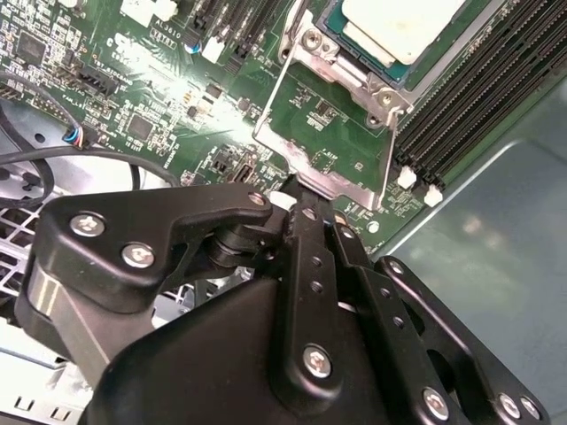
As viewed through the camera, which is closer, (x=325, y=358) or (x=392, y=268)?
(x=325, y=358)

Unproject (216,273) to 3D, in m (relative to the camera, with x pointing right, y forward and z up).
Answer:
(-0.020, 0.105, -0.019)

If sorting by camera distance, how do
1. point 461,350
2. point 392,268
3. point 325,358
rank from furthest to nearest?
point 392,268 > point 461,350 > point 325,358

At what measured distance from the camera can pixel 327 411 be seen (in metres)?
0.061

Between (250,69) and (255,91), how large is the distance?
0.036ft

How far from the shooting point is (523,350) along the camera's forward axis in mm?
287

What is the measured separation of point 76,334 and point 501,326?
29.6 centimetres

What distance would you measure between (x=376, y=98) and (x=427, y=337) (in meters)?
0.116

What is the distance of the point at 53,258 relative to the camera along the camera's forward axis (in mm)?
65

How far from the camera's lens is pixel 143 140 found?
7.52 inches

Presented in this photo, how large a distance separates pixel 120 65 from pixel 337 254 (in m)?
0.139

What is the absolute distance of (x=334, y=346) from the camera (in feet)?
0.223

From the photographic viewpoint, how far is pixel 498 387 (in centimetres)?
8.4

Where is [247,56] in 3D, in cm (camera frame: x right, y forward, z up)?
(-1.6, 16.6, 7.3)

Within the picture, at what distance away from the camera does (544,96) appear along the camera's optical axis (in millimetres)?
177

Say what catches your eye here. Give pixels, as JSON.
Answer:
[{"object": "open cpu cover", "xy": [341, 185]}]

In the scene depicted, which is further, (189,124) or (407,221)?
(407,221)

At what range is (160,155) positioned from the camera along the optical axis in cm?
19.6
